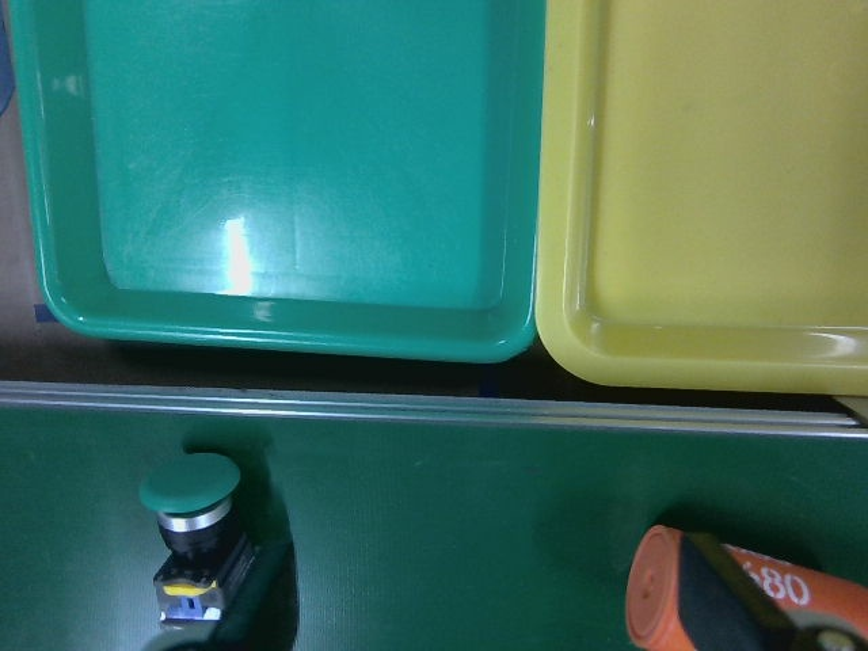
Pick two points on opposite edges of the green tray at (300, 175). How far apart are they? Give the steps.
Actual size: about 24.1 cm
Edge pixels: (30, 180), (536, 180)
Size in pixels = 536 - 30 = 506 px
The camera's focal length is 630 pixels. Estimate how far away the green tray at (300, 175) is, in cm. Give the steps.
Depth = focal length * actual size / size in pixels = 630 * 24.1 / 506 = 30.0 cm
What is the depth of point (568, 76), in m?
0.261
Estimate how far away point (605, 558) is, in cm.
26.0
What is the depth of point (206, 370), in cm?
34.0
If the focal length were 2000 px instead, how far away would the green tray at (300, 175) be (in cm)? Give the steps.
Depth = focal length * actual size / size in pixels = 2000 * 24.1 / 506 = 95.3 cm
